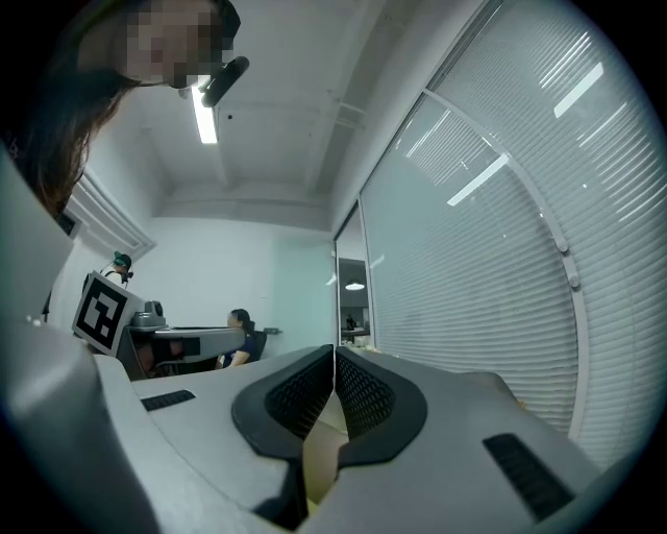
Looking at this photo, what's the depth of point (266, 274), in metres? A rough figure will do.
2.0m.
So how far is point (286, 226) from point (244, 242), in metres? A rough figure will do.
0.7m.
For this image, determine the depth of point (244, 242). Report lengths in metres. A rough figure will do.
2.1m.
